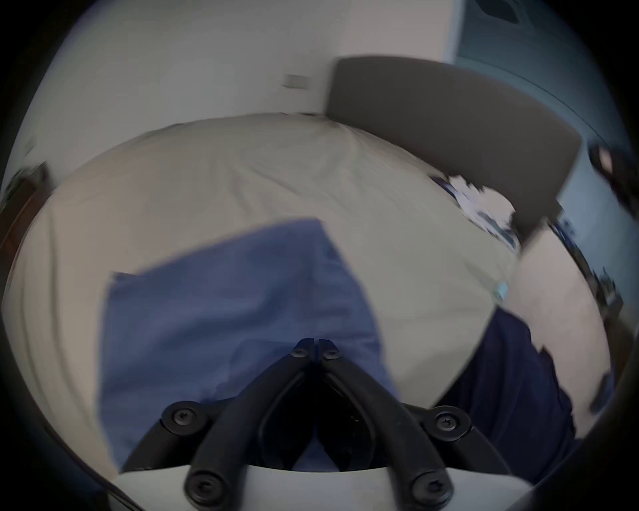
<question>From this vantage point, how far off is point (x=440, y=180)?</question>
<answer>53.2 cm.</answer>
<question>Looking at this photo, what's the depth of point (x=316, y=149)?</question>
<answer>47.7 cm.</answer>
<question>Please report the distance between the lens and point (x=270, y=111).</question>
<answer>104.8 cm.</answer>
<question>I want to know how far point (x=281, y=383) is from the camera.</question>
<answer>6.4 cm.</answer>
<question>Which has the lower depth value, point (x=438, y=376) or point (x=437, y=240)?</question>
<answer>Point (x=438, y=376).</answer>
<question>Say the depth of point (x=373, y=98).</question>
<answer>76.3 cm.</answer>
